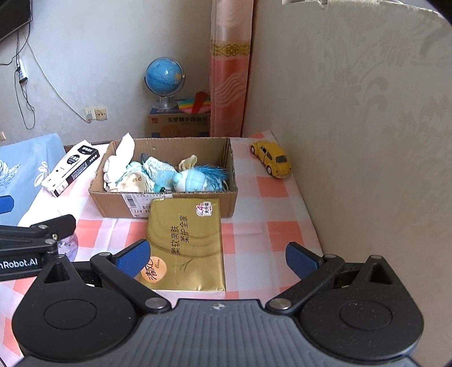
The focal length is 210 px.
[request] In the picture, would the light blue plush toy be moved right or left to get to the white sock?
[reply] left
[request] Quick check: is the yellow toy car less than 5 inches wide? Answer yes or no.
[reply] Yes
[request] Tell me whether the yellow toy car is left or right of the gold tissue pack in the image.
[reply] right
